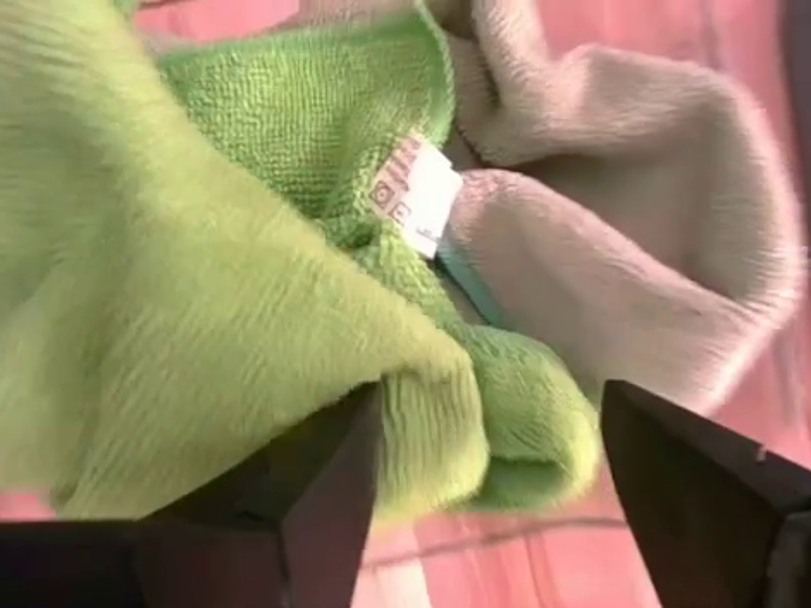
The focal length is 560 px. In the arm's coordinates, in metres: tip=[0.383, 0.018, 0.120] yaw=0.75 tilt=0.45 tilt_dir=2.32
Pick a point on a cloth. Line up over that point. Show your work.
Cloth: at (307, 99)
Spot straight below the gripper: (493, 397)
Error right in the image ≈ -0.046 m
Error up in the image ≈ 0.073 m
Image right, in the arm's axes = (cos(yaw), sin(yaw)) = (cos(0.75), sin(0.75)) = (0.732, 0.682)
Image up, in the arm's axes = (-sin(yaw), cos(yaw)) = (-0.682, 0.732)
Move = error right × image right + error up × image up = -0.046 × (0.732, 0.682) + 0.073 × (-0.682, 0.732) = (-0.083, 0.022) m
New position = tip + move = (0.383, 0.018) + (-0.083, 0.022) = (0.300, 0.040) m
Distance to move = √((-0.083)² + 0.022²) = 0.086 m
Lined up before moving (within 0.02 m)? 0.086 ≥ 0.02, so no
